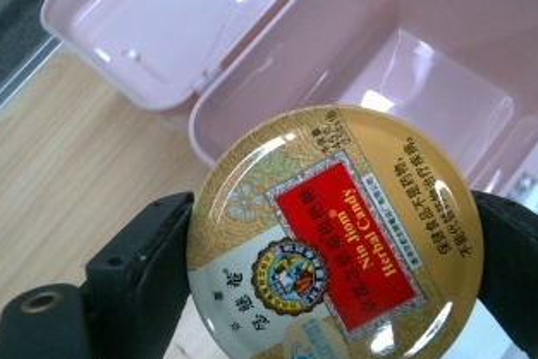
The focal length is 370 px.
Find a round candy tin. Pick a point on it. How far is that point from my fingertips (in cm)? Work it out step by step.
Where the fingertips would meet: at (322, 217), depth ≈ 11.4 cm
Round candy tin: at (334, 248), depth ≈ 8.3 cm
Ahead = object depth − fingertip depth = 8.3 − 11.4 = -3.1 cm
Right of the fingertips ≈ 0.0 cm
Down from the fingertips ≈ 0.5 cm
Total distance = √(ahead² + right² + down²) = √((-3.1)² + 0.0² + 0.5²) = 3.1 cm
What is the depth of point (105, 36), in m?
0.27
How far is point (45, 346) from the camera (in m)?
0.05
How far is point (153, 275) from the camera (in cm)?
7.1
